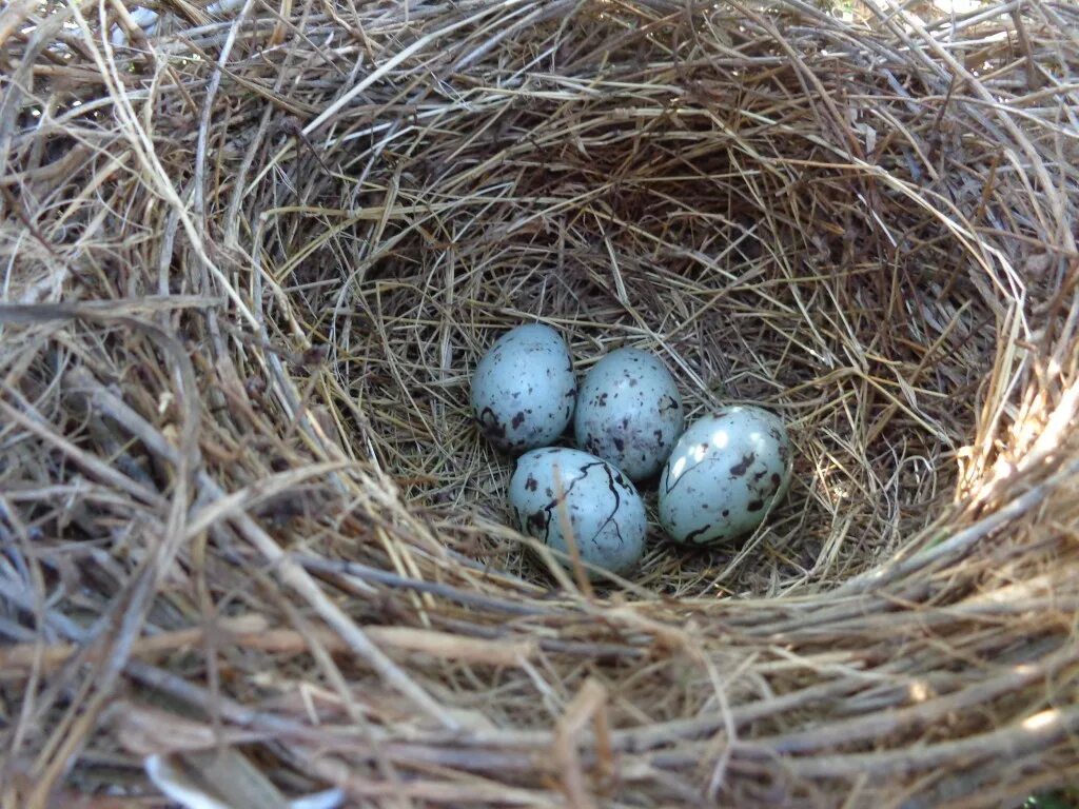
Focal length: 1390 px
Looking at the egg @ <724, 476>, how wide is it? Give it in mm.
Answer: 18 mm
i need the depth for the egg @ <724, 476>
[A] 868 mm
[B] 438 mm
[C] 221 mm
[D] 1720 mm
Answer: [C]
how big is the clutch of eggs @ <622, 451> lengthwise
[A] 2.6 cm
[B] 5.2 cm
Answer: [B]
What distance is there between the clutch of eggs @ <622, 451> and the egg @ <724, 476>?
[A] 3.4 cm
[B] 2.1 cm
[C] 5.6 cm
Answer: [B]
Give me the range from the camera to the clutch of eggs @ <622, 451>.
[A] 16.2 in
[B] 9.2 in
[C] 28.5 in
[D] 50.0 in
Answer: [B]
